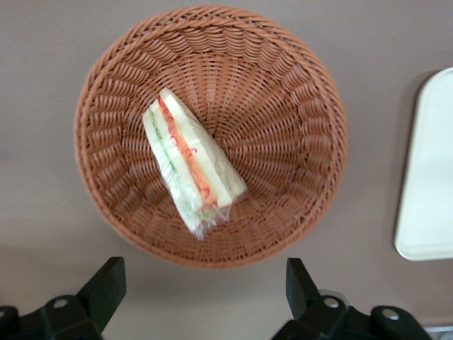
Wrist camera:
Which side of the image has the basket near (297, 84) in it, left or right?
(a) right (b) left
(a)
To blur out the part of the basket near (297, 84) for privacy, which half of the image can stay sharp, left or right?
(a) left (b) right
(a)
